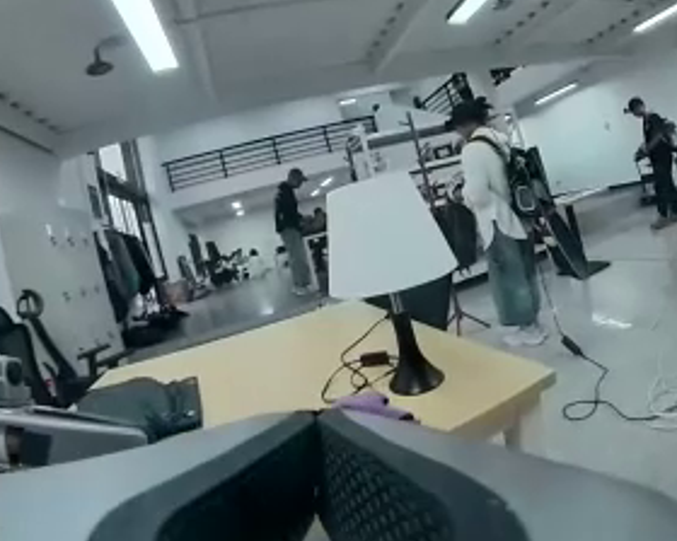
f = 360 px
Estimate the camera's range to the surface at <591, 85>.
4.1 m
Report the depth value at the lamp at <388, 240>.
0.5 m
